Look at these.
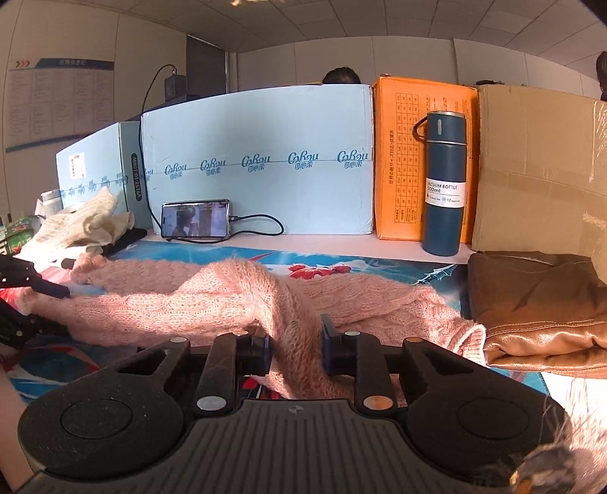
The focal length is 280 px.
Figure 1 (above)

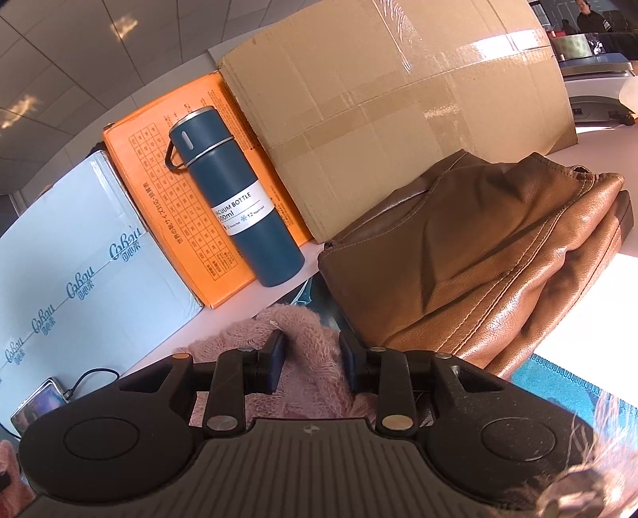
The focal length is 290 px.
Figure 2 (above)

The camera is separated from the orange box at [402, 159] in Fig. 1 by 0.432 m.
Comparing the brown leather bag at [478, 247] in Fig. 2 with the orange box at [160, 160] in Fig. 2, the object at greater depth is the orange box.
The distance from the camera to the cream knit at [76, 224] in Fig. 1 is 0.403 m.
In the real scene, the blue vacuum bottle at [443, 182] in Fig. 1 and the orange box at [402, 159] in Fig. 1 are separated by 0.091 m, point to point.
